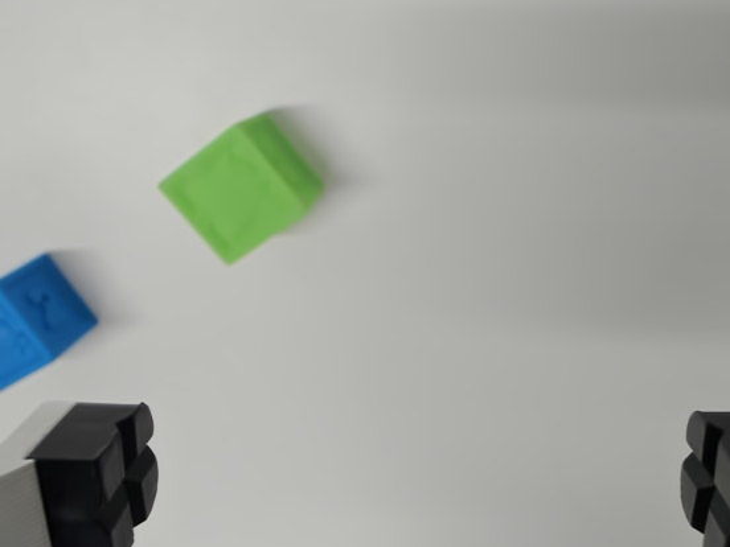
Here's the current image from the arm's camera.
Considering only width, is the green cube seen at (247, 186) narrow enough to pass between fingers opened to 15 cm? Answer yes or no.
Yes
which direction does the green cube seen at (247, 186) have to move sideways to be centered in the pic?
right
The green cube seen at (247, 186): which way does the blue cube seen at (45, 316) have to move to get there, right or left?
right
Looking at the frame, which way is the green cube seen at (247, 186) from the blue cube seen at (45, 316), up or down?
up
